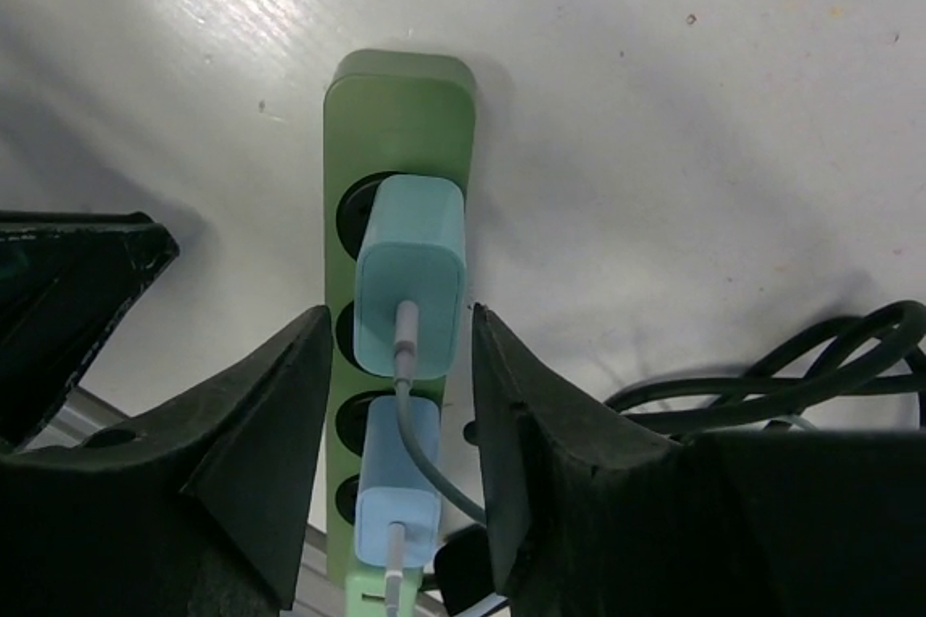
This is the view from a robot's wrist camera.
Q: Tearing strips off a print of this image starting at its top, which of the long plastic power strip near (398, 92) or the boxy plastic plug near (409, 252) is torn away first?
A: The long plastic power strip.
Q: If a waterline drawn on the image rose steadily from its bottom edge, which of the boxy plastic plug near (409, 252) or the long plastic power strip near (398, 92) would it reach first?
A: The boxy plastic plug.
